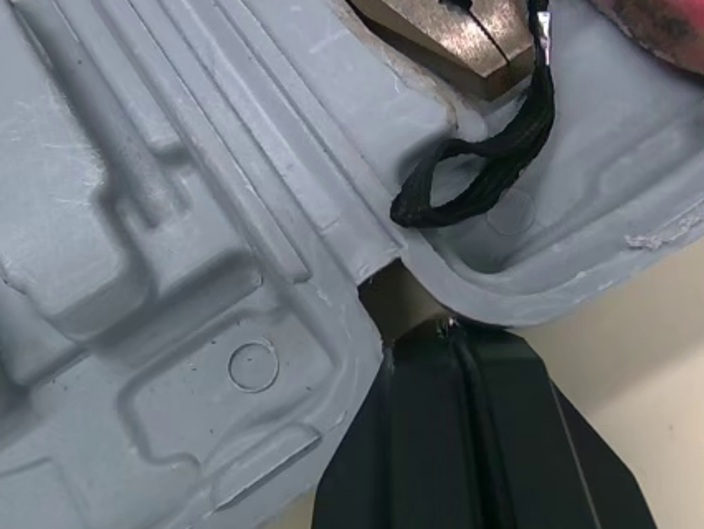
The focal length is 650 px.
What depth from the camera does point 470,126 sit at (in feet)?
0.345

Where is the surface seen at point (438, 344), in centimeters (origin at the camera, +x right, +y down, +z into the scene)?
(1.2, 1.1, 8.7)

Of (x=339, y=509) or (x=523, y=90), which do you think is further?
(x=523, y=90)

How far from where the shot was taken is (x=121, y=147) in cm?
10.9

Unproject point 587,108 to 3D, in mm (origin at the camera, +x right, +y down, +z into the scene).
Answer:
(39, -25, 105)

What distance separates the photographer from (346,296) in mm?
89

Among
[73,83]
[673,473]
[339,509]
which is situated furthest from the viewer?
[73,83]

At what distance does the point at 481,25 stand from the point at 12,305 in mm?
85

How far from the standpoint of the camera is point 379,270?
92mm

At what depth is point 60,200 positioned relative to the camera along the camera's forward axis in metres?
0.102

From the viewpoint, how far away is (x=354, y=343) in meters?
0.086

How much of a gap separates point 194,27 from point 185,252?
39 millimetres

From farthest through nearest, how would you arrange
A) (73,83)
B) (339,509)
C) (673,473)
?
(73,83) → (673,473) → (339,509)

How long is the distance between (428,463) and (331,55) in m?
0.068

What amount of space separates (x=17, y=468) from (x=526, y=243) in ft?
0.269

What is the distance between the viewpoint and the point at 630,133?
0.102 meters

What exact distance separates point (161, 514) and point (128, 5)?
82 millimetres

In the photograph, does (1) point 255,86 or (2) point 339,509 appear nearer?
(2) point 339,509

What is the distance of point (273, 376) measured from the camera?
94mm

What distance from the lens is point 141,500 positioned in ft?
0.307

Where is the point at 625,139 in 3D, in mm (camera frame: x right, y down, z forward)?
(43, -20, 102)

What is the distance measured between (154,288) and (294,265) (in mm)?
23

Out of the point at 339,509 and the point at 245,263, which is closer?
the point at 339,509
